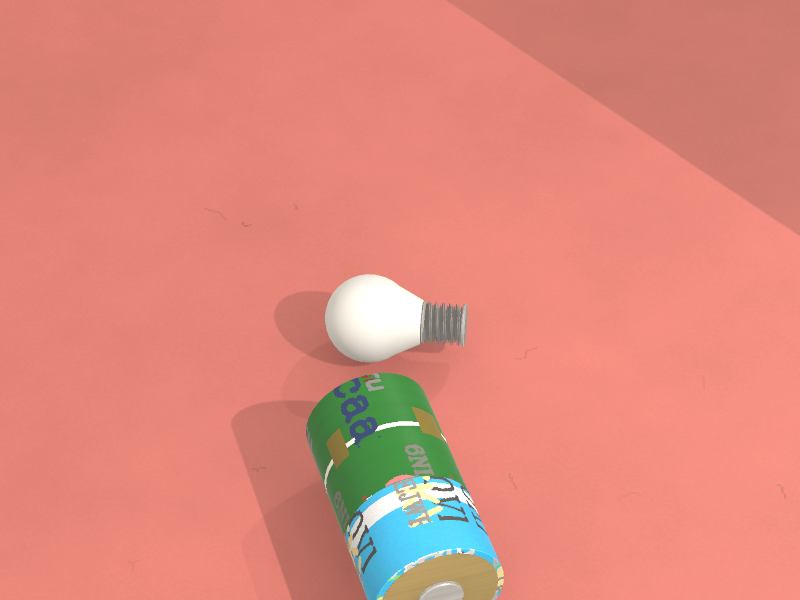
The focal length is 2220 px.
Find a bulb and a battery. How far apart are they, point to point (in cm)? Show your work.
Bulb: pixel (387, 319), depth ≈ 59.7 cm
Battery: pixel (400, 494), depth ≈ 53.5 cm
Difference across the image ≈ 4.2 cm
Depth difference = 59.7 - 53.5 = 6.2 cm
Total distance = √(difference across the image² + depth difference²) = √(4.2² + 6.2²) = 7.5 cm
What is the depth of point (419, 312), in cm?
60.1
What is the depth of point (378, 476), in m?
0.54
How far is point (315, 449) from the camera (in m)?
0.56
